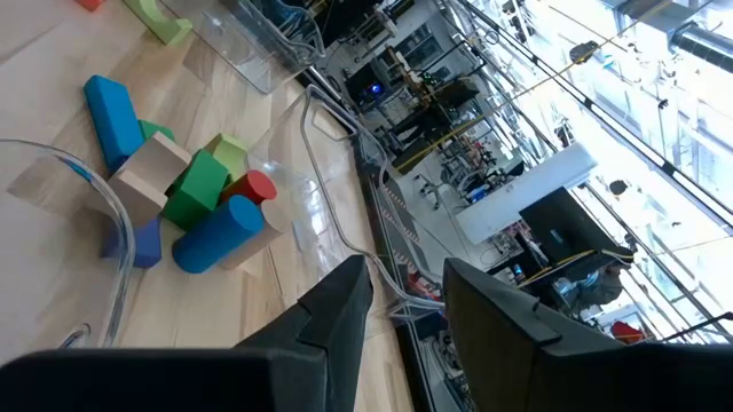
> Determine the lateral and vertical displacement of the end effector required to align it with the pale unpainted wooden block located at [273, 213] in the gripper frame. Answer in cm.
8.9 centimeters to the left, then 4.8 centimeters down
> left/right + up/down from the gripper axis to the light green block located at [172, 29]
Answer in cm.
23.2 centimeters to the left, then 9.9 centimeters up
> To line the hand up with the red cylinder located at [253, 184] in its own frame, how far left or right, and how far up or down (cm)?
10.3 centimeters to the left, then 2.7 centimeters down
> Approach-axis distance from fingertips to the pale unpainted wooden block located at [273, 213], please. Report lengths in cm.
~17.0 centimeters
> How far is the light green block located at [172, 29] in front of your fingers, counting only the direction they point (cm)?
~34.7 centimeters
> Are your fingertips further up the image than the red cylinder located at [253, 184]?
no
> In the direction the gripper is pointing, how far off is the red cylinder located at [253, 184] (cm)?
~17.7 centimeters
